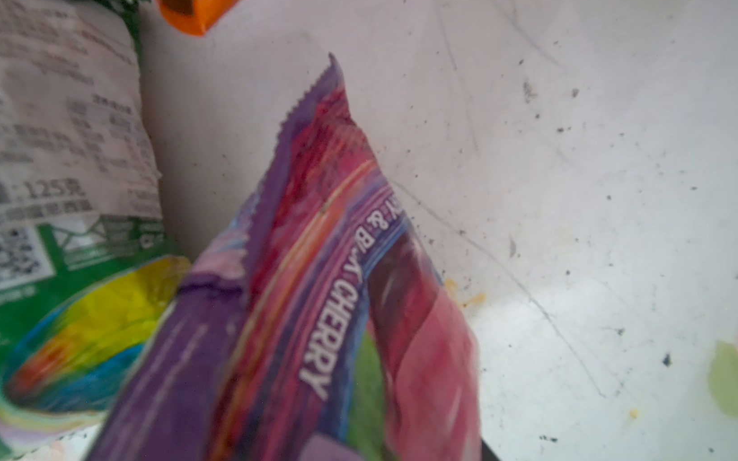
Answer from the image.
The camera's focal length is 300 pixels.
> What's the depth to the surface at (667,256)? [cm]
roughly 13.0 centimeters
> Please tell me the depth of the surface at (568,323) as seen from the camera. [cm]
roughly 13.1 centimeters
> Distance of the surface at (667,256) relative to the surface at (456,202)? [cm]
roughly 8.9 centimeters
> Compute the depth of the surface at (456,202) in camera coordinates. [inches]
roughly 4.8 inches
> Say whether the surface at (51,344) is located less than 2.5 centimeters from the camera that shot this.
no
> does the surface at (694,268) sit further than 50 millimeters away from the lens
yes
